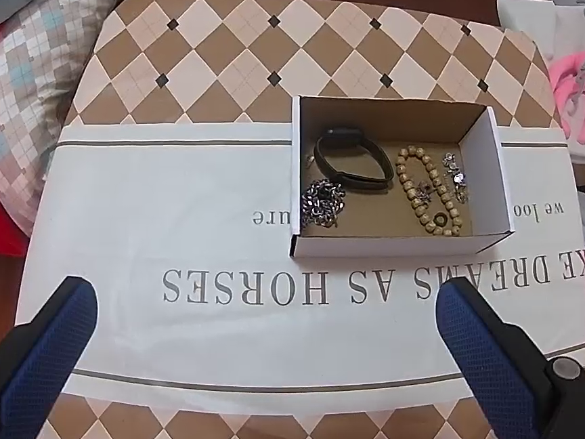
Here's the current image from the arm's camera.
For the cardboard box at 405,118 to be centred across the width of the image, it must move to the left.
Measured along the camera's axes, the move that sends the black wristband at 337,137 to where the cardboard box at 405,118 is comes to 6.1 cm right, 1.7 cm up and 1.1 cm back.
